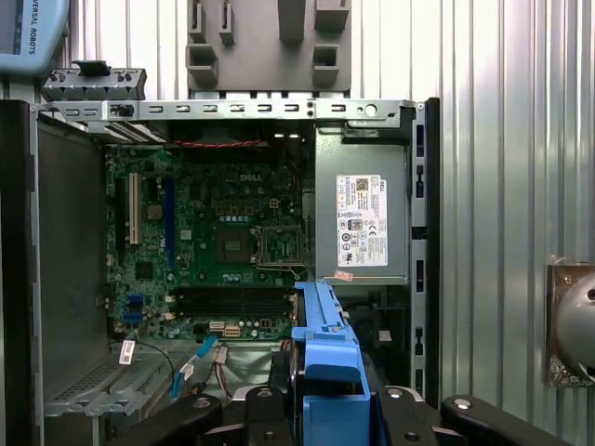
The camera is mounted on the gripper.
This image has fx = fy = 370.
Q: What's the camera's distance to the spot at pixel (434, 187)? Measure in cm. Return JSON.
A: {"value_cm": 29.9}
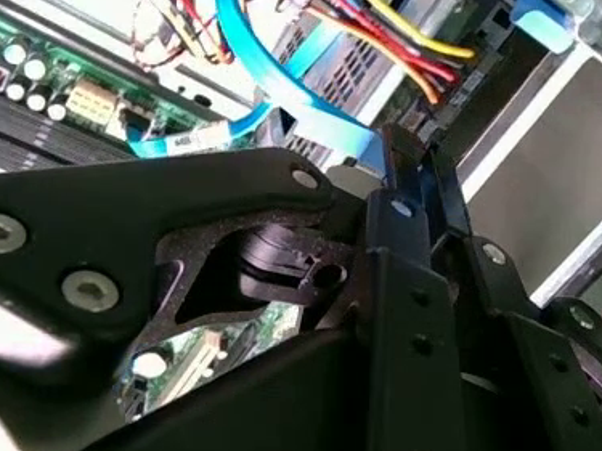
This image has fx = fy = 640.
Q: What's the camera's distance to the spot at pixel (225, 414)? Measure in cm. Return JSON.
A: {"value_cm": 7.2}
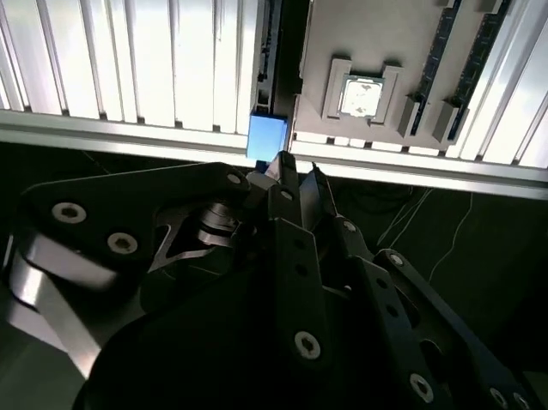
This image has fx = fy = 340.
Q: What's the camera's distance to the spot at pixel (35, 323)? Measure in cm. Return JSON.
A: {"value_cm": 8.1}
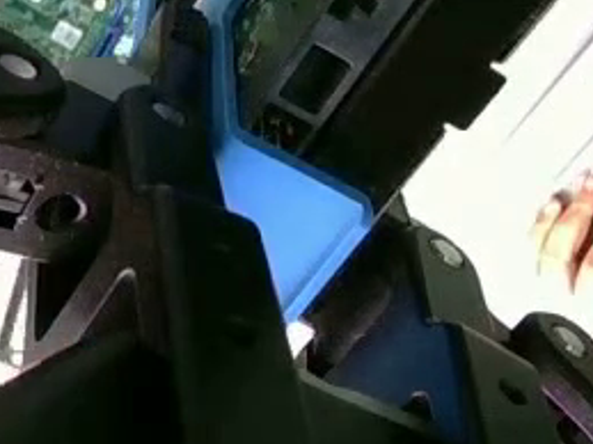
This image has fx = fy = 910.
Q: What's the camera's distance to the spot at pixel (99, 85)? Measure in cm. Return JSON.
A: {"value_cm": 12.2}
